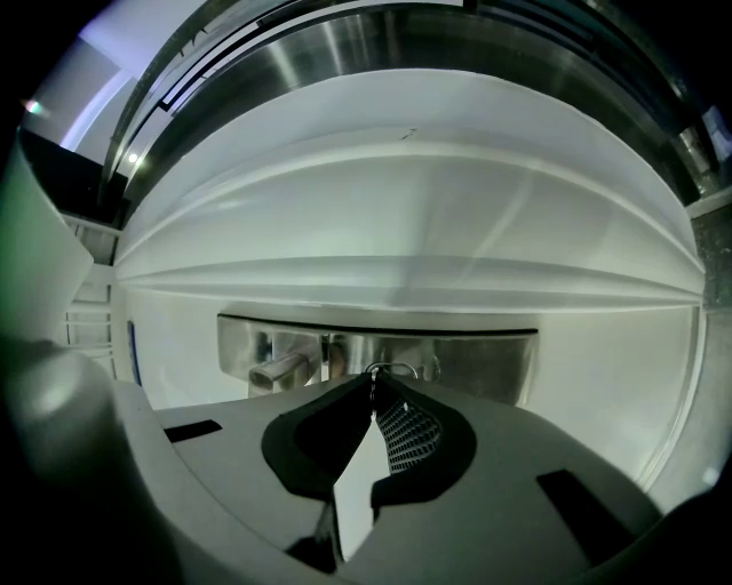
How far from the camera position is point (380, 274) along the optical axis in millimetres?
110

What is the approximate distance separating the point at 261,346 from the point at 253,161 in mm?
192

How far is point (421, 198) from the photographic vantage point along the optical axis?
9.5 cm

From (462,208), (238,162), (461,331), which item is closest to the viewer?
(462,208)

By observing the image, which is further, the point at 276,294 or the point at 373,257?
the point at 276,294

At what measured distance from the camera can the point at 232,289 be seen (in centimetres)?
14.4

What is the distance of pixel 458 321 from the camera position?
0.115 metres

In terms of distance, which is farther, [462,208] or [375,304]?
[375,304]

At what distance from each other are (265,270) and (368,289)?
0.085m

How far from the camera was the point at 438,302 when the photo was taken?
0.365 feet

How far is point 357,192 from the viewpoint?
3.95 inches

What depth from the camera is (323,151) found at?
0.108 m

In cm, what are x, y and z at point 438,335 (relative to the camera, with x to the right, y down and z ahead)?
(5.1, 3.3, 11.9)

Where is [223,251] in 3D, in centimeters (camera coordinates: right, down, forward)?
(-13.3, -3.6, 12.9)

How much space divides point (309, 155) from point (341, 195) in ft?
0.172

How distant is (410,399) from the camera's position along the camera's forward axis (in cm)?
7.0

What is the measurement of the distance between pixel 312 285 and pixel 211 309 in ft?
0.565

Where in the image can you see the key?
[389,369]
